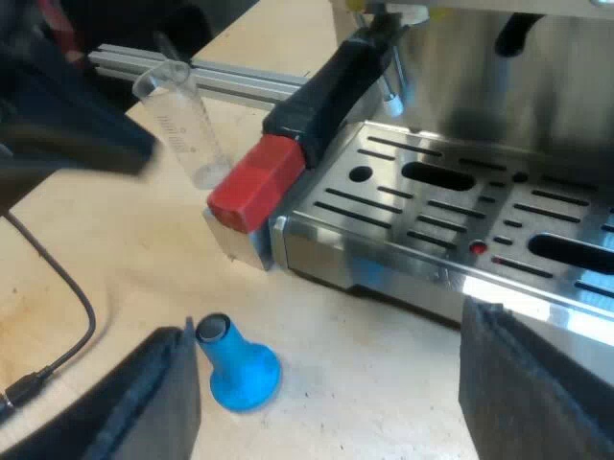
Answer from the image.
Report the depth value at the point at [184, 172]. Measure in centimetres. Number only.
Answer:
62.3
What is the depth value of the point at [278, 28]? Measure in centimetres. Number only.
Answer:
79.1
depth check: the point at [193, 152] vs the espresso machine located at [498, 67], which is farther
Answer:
point at [193, 152]
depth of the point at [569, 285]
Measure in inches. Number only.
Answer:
13.5
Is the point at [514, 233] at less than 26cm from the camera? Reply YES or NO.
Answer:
NO
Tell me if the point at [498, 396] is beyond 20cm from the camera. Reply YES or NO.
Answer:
NO
